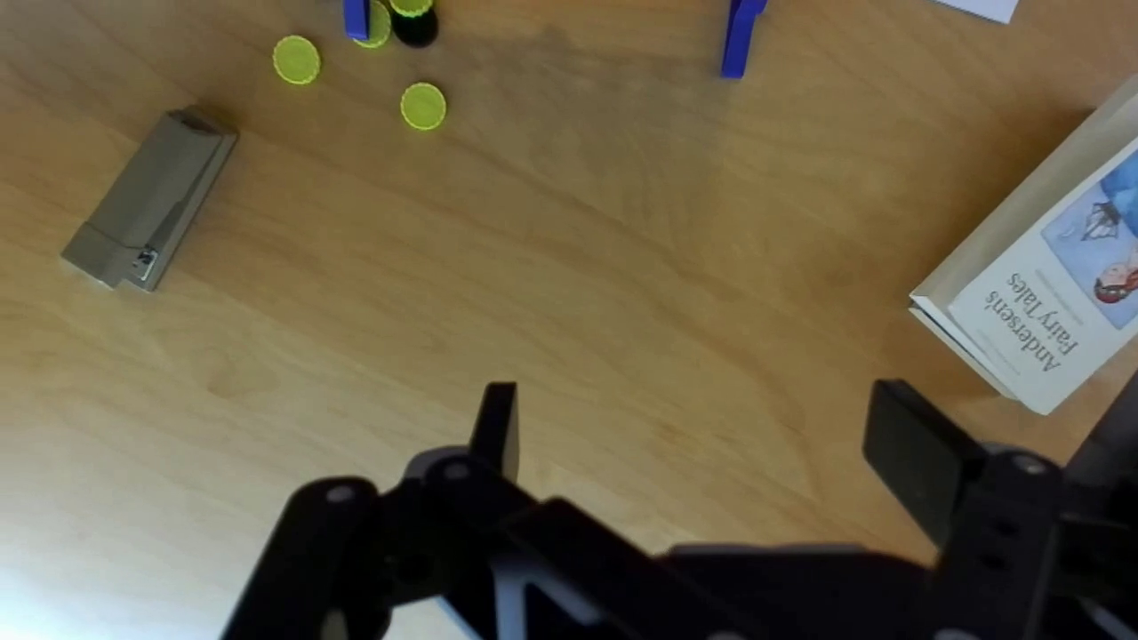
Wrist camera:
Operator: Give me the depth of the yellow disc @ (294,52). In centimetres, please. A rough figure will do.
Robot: About 46 centimetres.
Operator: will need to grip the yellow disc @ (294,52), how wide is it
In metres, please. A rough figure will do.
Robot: Close to 0.03 metres.
